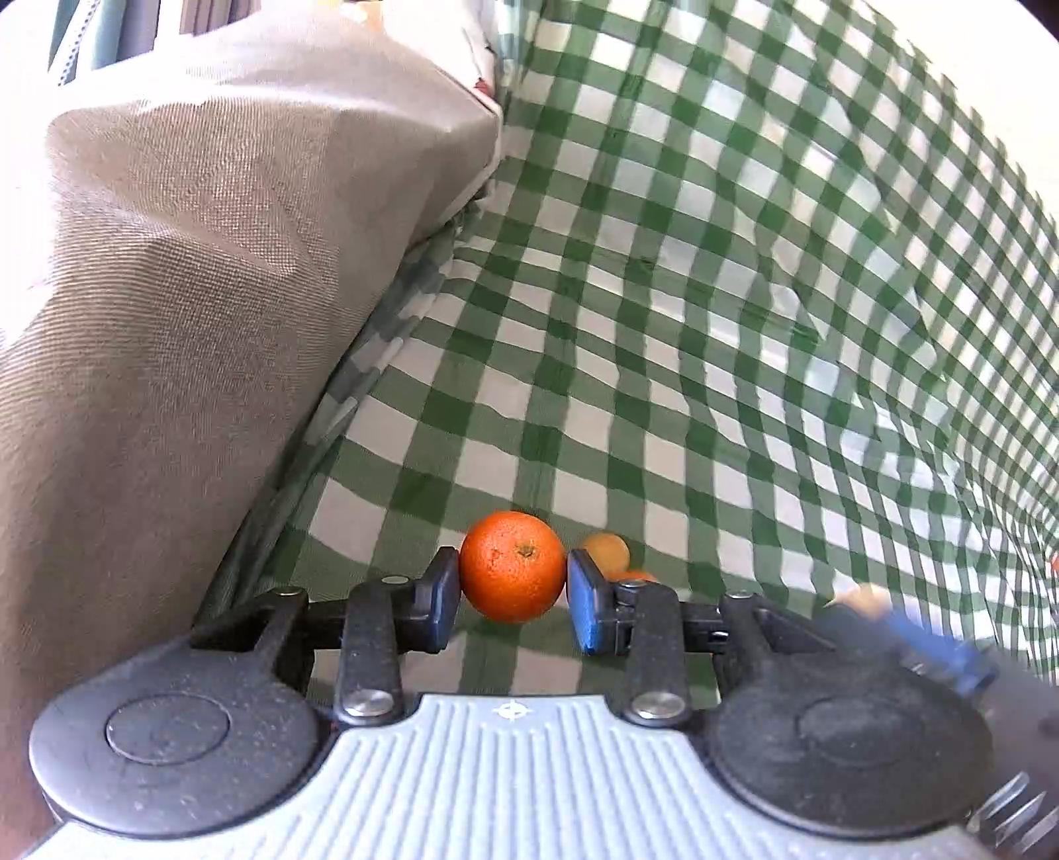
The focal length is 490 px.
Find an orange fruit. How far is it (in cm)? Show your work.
Pixel: (513, 559)
Endpoints: (512, 511), (512, 622)
Apparent size = 622 - 511 = 111 px
Actual size ≈ 3.5 cm
Depth = focal length × actual size / apparent size = 490 × 3.5 / 111 = 15.5 cm
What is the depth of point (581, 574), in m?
0.124
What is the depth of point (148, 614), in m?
0.111
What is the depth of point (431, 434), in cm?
26.9
